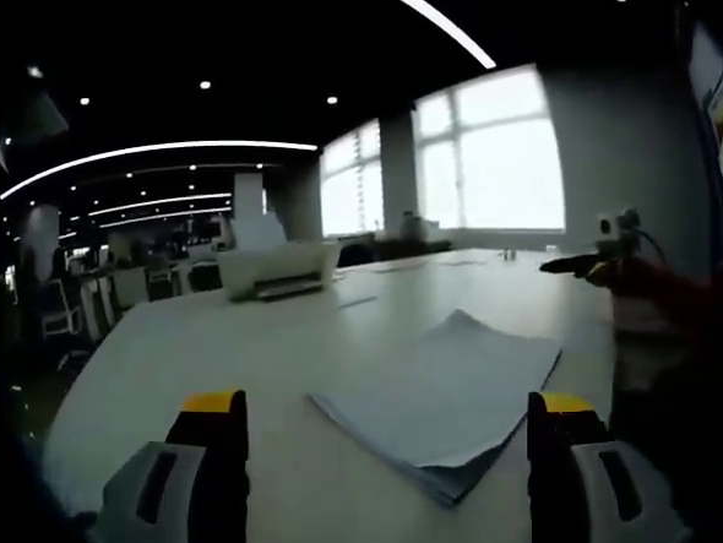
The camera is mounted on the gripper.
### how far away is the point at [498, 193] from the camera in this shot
Around 91 inches.

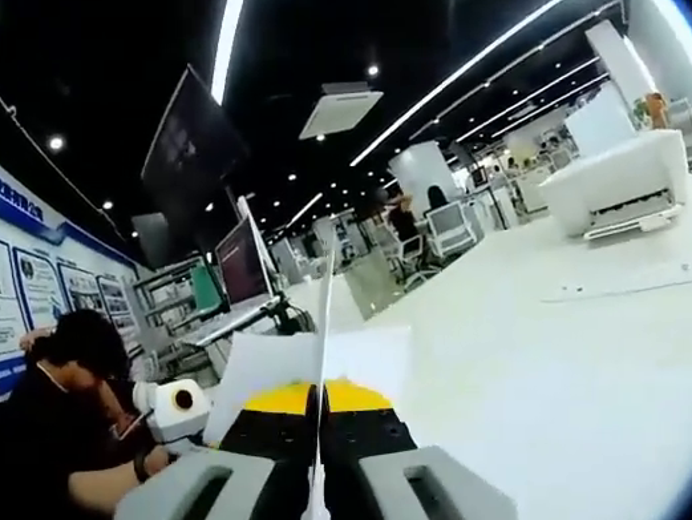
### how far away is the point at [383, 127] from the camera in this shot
Around 183 inches.

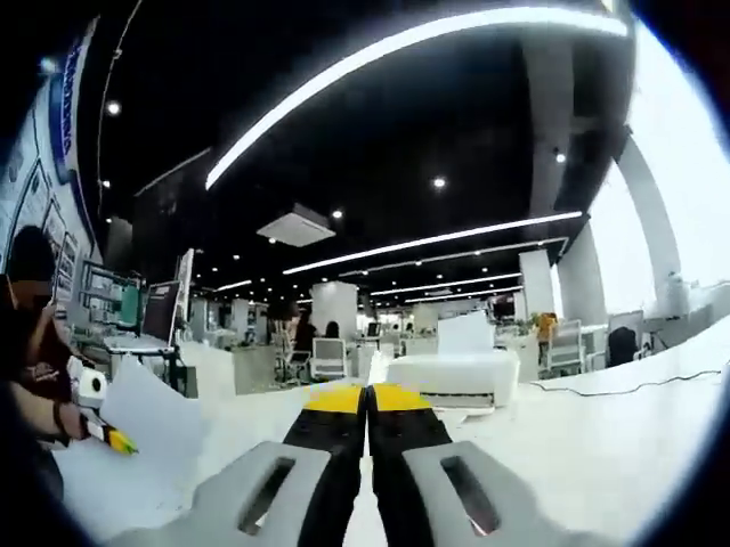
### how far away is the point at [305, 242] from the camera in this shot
Around 157 inches.

